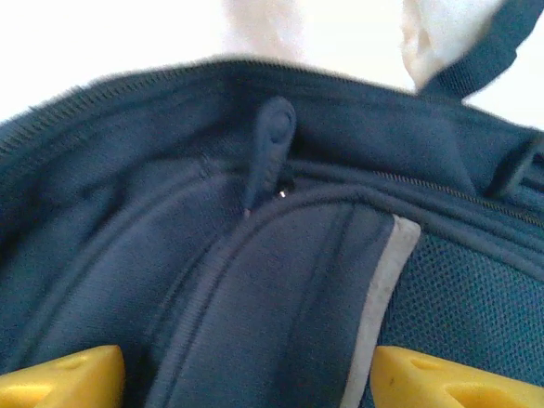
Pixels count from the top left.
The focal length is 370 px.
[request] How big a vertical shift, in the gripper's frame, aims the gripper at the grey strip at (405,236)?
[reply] 2.2 cm up in the tool frame.
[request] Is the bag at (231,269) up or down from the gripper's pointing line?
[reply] For pointing at the bag at (231,269), the required vertical shift in the end effector's frame is up.
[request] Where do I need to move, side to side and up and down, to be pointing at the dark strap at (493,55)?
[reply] That's 12.6 cm to the right and 7.1 cm up.
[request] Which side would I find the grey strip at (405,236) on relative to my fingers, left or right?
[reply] Should be right.
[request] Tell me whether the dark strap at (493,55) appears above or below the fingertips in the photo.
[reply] In the photo, the dark strap at (493,55) is above the fingertips.
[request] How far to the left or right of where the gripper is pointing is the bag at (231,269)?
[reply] Something like 0.5 cm to the left.
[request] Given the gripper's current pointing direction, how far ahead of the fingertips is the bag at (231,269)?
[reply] Approximately 1.3 cm.
